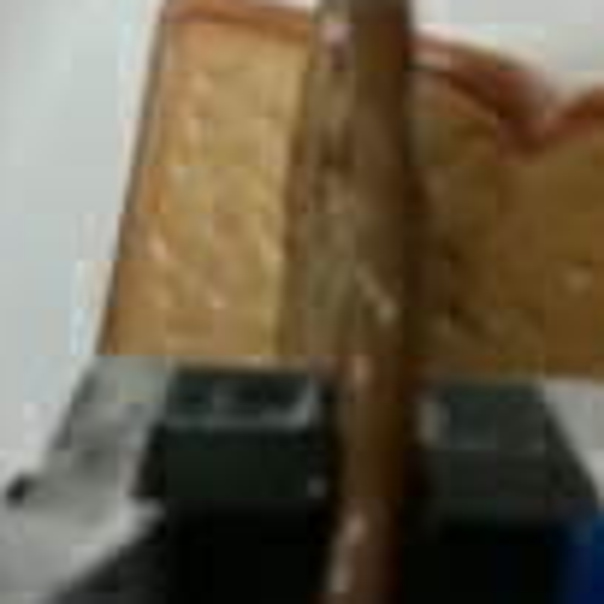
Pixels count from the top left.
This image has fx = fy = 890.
[request] Between pixel column 56, row 139 and pixel column 239, row 216, what's closest to the camera?
[reply] Pixel column 239, row 216.
[request] How far into the scene is pixel column 464, row 127, counting from the camera? Answer in cm.
[reply] 10.4 cm.
[request] Tell me the distance between the camera and pixel column 565, row 103. Answer in cm.
[reply] 10.0 cm.
[request] How much distance separates the camera from pixel column 547, row 204? Answer in cm.
[reply] 10.1 cm.
[request] Could you estimate how far pixel column 541, row 79 is from the camera? Answer in cm.
[reply] 10.5 cm.
[request] How much distance separates the camera from pixel column 222, row 269? Answer in cm.
[reply] 12.2 cm.
[request] Distance from pixel column 464, row 127 to pixel column 239, row 216? Answer in cm.
[reply] 3.3 cm.
